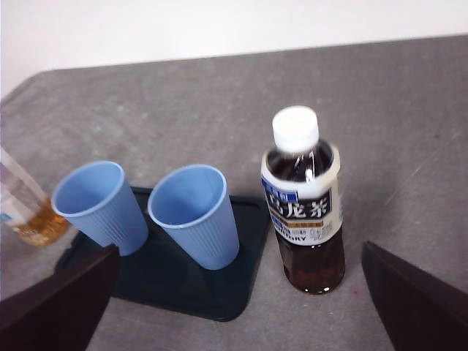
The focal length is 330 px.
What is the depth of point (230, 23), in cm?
70.3
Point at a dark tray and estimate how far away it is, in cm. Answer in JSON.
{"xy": [159, 276], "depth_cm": 39.6}
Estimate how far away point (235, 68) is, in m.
0.708
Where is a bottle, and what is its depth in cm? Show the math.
Position in the image: (301, 168)
Opposite edges: (267, 202), (340, 198)
Size in the image = √((340 − 267)² + (202 − 198)²) = 73 px
Physical size ≈ 5.7 cm
Distance = focal length × physical size ÷ size in the image = 330 × 5.7 ÷ 73 = 25.8 cm
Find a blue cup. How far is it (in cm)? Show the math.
Position in the image: (95, 197)
Opposite edges: (68, 174), (147, 233)
Size in the image = √((147 − 68)² + (233 − 174)²) = 99 px
Physical size ≈ 11.9 cm
Distance = focal length × physical size ÷ size in the image = 330 × 11.9 ÷ 99 = 39.7 cm
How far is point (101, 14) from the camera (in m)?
0.758
